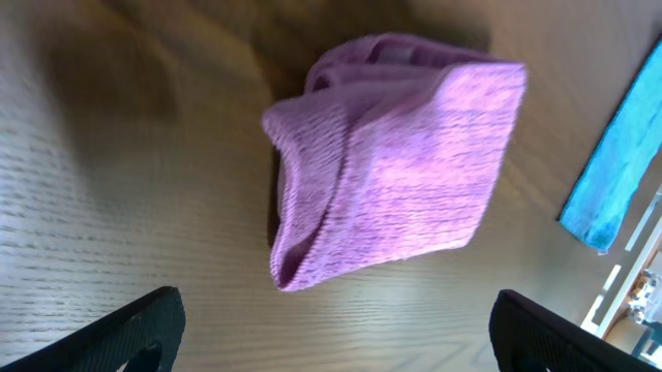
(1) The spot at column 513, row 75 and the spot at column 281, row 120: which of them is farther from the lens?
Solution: The spot at column 513, row 75.
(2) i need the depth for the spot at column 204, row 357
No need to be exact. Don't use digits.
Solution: One hundred eighty-seven millimetres.
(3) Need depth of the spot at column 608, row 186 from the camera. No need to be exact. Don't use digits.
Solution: Five hundred seven millimetres.
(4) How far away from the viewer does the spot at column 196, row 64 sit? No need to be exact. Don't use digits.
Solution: One hundred thirty millimetres.
